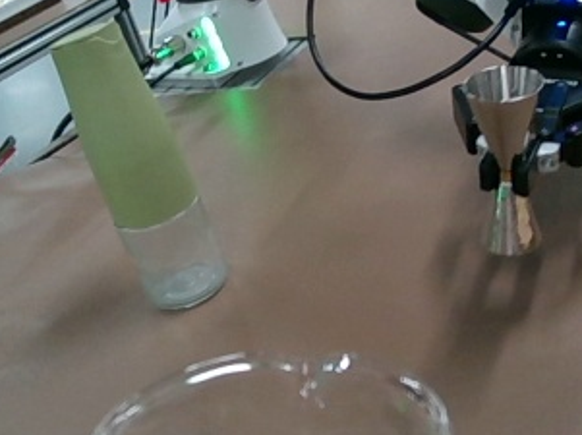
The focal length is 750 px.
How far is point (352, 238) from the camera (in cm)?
65.9
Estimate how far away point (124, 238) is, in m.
0.595
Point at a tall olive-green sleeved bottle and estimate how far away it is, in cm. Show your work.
Pixel: (126, 138)
Endpoints: (80, 31), (197, 303)
Size in pixels = sqrt((197 - 80)^2 + (303 - 31)^2) = 296 px
Real size: about 23.4 cm
Depth = focal length * real size / size in pixels = 750 * 23.4 / 296 = 59.3 cm
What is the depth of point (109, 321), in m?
0.631
